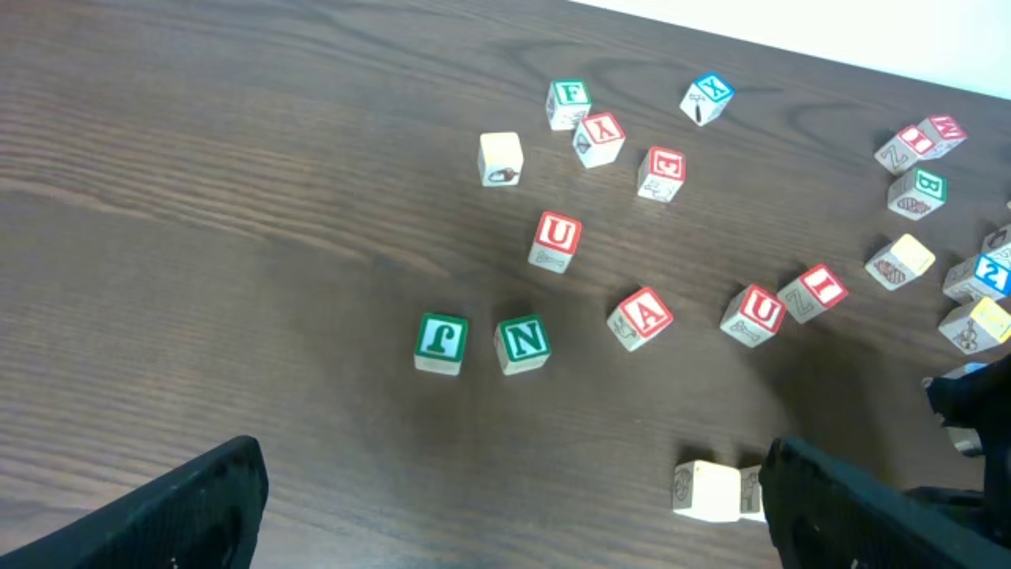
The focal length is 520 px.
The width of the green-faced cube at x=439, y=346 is 2.9 centimetres.
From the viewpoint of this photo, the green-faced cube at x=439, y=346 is 32.6 centimetres away.
